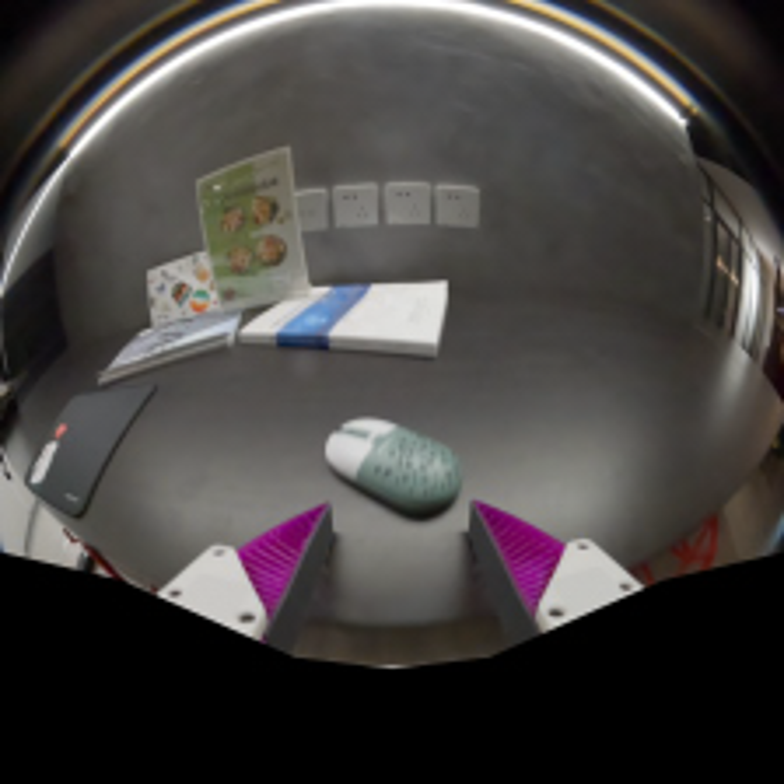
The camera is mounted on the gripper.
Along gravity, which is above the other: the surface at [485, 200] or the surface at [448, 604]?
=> The surface at [485, 200].
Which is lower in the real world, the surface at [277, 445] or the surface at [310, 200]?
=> The surface at [277, 445].
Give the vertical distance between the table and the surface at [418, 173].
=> 10.3 in.
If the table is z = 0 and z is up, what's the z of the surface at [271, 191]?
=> 9.5 in.
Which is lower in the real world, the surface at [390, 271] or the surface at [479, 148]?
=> The surface at [390, 271].
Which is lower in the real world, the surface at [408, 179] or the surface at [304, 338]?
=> The surface at [304, 338].
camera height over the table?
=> 7.1 in.
